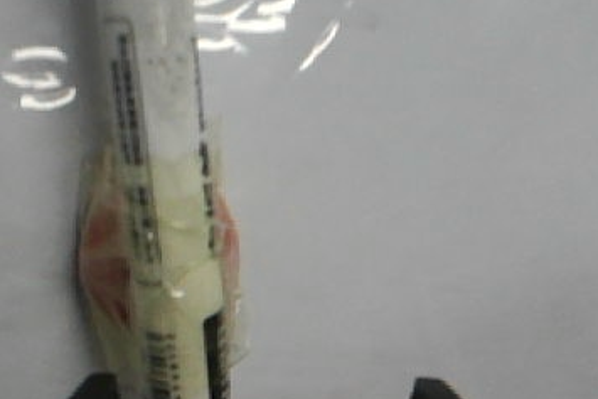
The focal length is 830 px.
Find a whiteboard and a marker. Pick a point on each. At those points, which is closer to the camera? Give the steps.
Whiteboard: at (506, 63), depth ≈ 18.5 cm
Marker: at (145, 31), depth ≈ 13.2 cm
Comparison: 13.2 < 18.5
Closer: marker
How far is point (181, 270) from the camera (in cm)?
14.1
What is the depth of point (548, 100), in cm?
19.1
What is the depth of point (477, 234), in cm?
19.2
